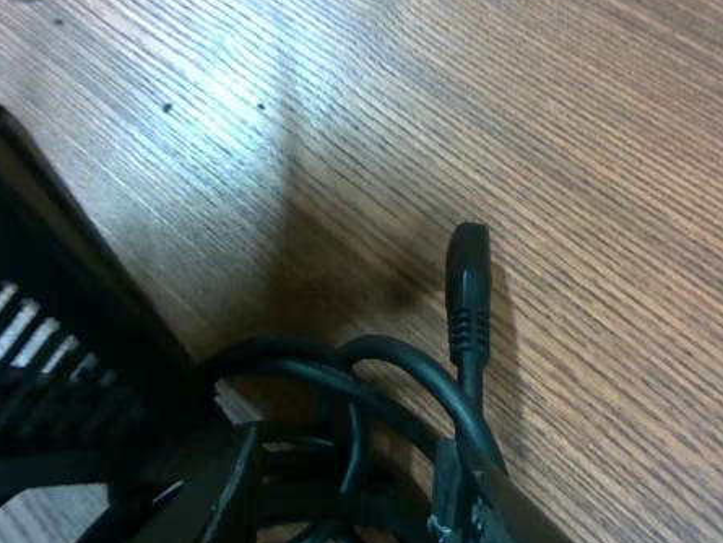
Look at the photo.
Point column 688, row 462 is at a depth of 13.3cm.
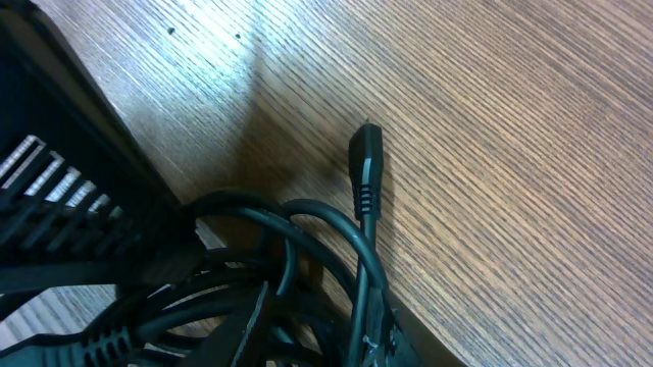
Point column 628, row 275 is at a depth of 13.1cm.
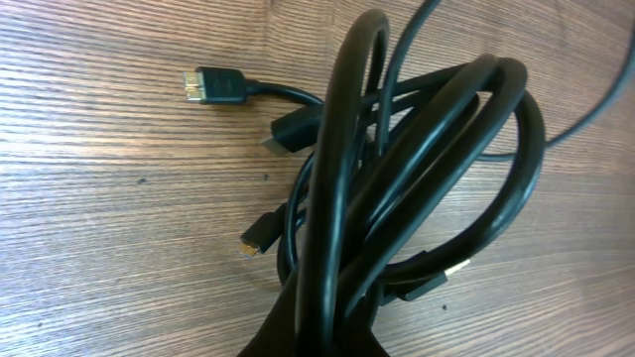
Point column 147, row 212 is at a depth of 15.0cm.
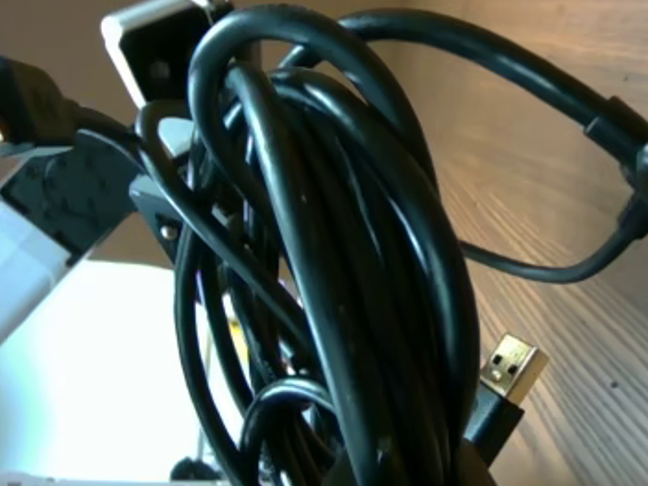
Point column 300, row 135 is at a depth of 8.7cm.
